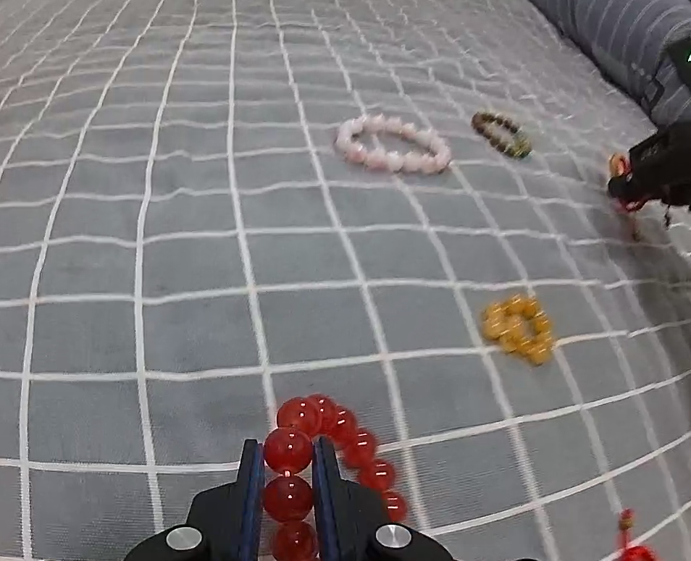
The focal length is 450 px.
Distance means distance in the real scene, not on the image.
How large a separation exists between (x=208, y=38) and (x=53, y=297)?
35.1 centimetres

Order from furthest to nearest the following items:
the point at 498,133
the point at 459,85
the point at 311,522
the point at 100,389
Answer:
the point at 459,85 → the point at 498,133 → the point at 100,389 → the point at 311,522

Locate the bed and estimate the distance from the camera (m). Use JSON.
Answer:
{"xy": [216, 179], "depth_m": 0.240}

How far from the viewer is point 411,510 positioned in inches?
5.92

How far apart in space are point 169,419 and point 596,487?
0.192m

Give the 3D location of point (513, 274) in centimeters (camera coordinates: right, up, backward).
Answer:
(9.4, 0.6, -23.9)

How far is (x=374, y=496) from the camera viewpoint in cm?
8.8

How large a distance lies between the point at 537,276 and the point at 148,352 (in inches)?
8.25

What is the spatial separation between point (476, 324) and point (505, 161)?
0.176 m

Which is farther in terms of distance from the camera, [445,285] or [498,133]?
[498,133]

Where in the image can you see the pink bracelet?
[392,143]

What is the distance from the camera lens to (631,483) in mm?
174

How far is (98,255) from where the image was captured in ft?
0.614

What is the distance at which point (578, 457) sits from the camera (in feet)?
0.580

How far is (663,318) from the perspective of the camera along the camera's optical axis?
0.861 feet

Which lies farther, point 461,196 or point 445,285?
point 461,196

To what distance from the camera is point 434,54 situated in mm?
494

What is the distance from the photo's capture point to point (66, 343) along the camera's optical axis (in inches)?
6.11

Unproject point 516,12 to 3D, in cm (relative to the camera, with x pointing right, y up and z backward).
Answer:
(38.3, 58.8, -78.8)
